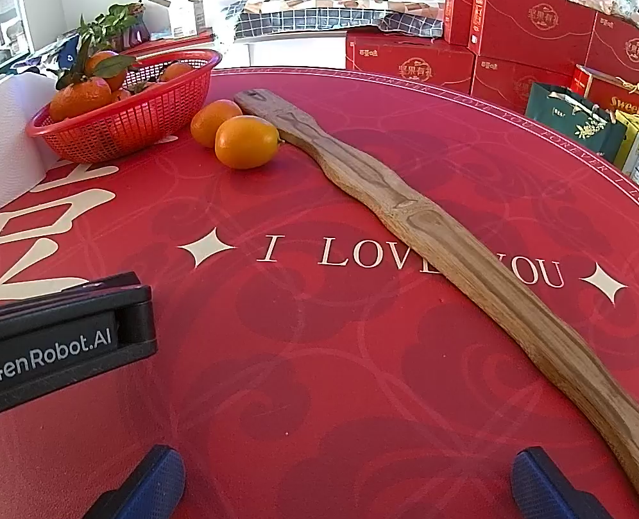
Range to point (x=101, y=363), in m?
0.091 m
Range to point (x=129, y=135), in m?
0.252 m
Range to point (x=276, y=509), in m?
0.095 m
Range to point (x=204, y=462), in m?
0.107 m
Range to point (x=230, y=52), in m?
1.411 m
Range to point (x=521, y=28), in m?
1.023 m
Estimate the camera's range to point (x=280, y=299). Answer in m.
0.155 m
